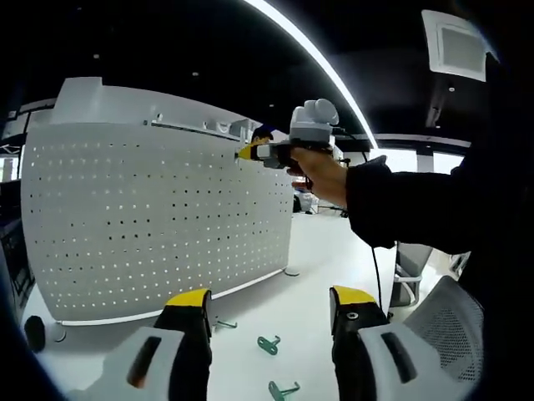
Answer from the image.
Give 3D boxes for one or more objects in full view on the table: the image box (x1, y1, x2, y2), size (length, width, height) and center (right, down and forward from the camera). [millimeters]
- green plastic hook: [257, 336, 281, 356], [40, 12, 20], [0, 244, 221] mm

